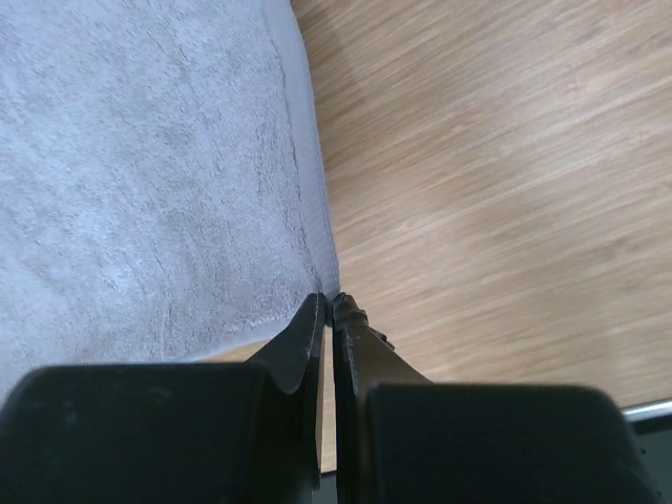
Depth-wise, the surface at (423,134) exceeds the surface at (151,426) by 7.3 inches.
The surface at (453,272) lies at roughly 9.7 inches from the camera.
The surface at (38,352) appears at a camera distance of 12.2 inches.
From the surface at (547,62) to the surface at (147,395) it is 8.7 inches.
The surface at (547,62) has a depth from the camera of 7.6 inches.
